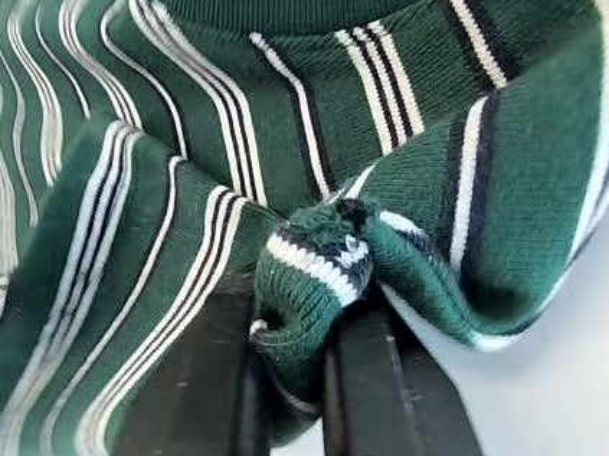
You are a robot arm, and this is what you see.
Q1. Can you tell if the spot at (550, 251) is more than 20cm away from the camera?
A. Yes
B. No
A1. B. No

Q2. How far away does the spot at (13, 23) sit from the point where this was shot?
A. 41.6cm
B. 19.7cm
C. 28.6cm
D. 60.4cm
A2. B. 19.7cm

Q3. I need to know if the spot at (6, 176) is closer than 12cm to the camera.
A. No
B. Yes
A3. A. No

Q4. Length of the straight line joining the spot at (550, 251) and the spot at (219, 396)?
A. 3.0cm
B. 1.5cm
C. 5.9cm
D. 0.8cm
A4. C. 5.9cm

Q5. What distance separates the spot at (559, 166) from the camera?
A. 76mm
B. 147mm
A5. A. 76mm

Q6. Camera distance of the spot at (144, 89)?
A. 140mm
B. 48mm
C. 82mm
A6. A. 140mm

